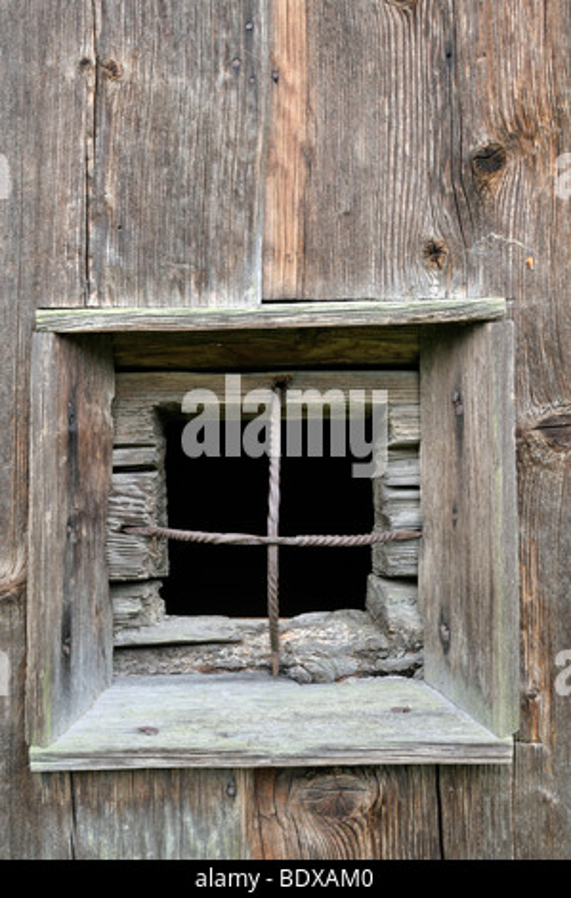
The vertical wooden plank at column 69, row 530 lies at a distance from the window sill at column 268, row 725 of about 1 foot.
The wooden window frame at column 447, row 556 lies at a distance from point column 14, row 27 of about 3 feet.
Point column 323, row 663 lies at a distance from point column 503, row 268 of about 2 feet.
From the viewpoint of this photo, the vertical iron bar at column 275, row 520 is 5 feet away.
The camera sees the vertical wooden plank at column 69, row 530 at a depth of 5 feet.
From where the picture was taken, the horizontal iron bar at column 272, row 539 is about 5 feet away.
